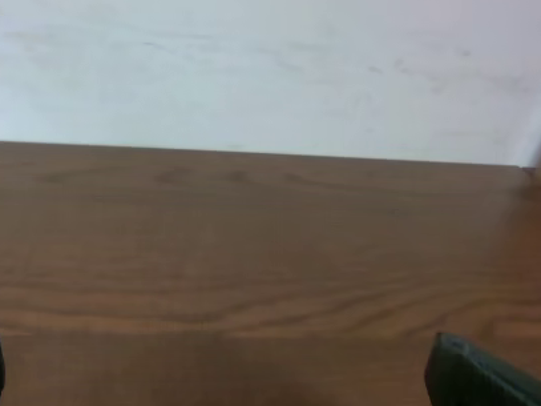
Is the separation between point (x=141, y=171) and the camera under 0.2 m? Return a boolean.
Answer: false
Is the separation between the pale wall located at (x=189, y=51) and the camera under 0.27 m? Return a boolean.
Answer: false
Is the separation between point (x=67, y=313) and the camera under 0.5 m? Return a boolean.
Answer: true
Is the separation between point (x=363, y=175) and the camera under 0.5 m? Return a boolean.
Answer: false
